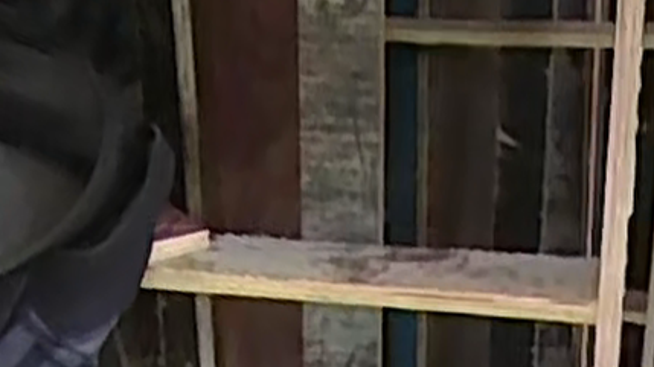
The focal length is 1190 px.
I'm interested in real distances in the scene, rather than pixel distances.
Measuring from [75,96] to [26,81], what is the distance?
0.111ft

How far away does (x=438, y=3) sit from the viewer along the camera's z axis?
149.6cm

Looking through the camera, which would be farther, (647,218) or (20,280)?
(647,218)

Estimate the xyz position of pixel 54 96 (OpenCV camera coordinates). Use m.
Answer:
(-0.153, -0.049, 0.658)

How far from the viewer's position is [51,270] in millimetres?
628

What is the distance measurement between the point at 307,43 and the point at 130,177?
0.135m

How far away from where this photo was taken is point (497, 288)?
0.659m

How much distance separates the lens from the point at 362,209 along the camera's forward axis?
0.719 meters

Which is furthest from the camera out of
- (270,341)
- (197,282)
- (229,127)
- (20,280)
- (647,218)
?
(647,218)

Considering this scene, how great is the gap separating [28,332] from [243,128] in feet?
0.938

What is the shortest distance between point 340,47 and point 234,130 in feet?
0.686

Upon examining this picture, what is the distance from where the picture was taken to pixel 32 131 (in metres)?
0.664

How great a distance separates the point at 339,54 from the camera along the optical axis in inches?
27.00

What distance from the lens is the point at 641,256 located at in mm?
1369

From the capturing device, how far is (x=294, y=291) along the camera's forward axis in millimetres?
677

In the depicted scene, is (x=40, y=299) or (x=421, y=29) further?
(x=421, y=29)

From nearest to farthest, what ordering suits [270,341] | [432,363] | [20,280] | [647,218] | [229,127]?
[20,280] < [229,127] < [270,341] < [647,218] < [432,363]

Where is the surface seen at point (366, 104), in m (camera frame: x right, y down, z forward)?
(0.023, -0.046, 0.700)

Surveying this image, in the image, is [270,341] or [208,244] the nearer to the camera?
[208,244]

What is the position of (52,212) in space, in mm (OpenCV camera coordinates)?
(-148, 15, 632)

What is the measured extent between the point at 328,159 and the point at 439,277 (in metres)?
0.099

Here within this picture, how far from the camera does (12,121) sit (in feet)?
2.196

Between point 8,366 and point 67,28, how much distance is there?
209 mm
